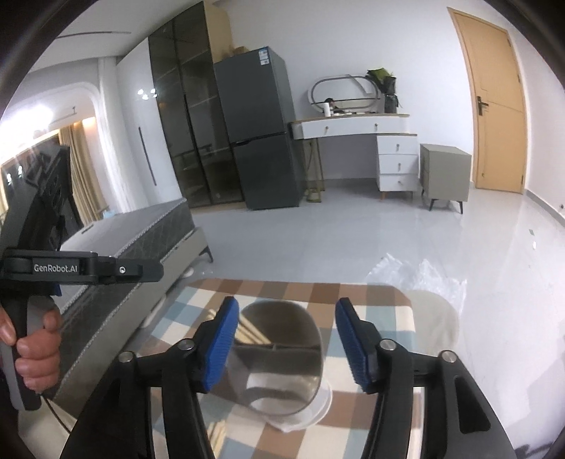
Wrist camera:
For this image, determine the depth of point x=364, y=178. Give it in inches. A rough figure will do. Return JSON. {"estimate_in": 81}
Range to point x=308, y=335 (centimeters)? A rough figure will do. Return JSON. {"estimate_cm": 22}
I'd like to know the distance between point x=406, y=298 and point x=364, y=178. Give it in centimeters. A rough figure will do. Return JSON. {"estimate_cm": 191}
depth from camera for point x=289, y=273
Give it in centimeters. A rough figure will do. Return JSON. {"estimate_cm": 111}
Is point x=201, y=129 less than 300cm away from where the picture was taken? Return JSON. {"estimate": true}
